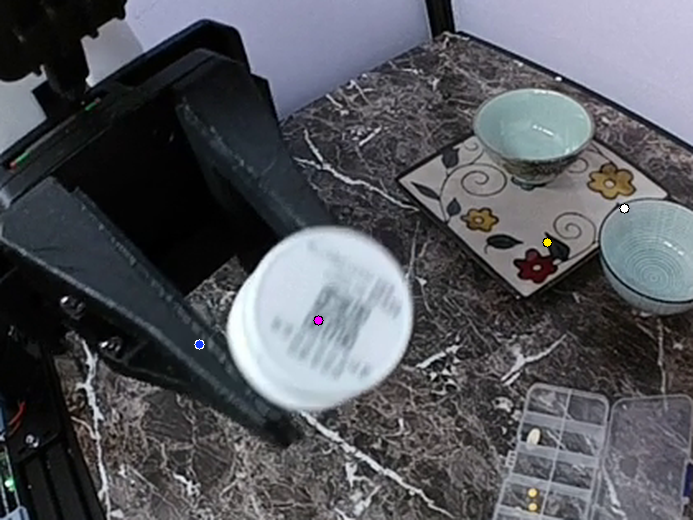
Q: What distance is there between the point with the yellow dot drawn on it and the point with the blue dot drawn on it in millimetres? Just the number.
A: 451
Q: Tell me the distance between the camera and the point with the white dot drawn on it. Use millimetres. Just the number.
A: 448
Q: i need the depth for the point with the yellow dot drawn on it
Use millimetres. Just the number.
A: 502
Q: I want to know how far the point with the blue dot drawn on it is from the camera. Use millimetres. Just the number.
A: 106
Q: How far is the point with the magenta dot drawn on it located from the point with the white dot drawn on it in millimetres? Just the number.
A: 444
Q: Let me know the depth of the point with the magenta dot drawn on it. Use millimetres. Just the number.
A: 82
